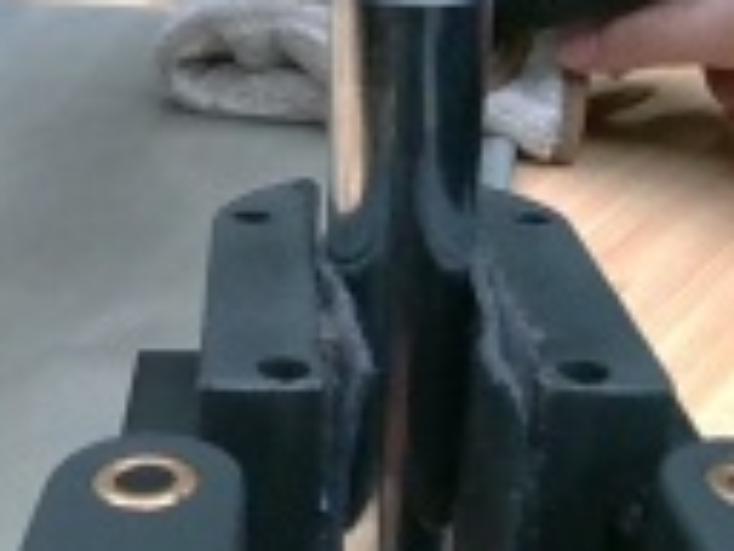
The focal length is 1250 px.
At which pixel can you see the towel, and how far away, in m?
[260,31], 0.464 m

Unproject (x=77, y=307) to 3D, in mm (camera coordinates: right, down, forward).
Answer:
(-83, 9, 349)

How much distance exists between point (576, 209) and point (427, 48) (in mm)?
328

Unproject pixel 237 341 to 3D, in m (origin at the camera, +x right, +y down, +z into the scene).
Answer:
(-0.009, 0.004, 0.084)

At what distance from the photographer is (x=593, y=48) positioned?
1.341 feet

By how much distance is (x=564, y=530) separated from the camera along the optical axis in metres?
0.081

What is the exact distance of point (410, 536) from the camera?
0.320 ft

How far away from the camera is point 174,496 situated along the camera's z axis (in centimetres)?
7.2

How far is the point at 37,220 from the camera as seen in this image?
39.2 cm

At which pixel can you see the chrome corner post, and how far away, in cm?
(415, 106), 8.7 cm

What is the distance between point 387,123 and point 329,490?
0.026 meters

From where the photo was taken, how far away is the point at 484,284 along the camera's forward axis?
0.307 ft

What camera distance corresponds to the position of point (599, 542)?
0.268 ft

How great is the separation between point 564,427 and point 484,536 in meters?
0.014

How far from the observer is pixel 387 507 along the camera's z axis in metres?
0.097
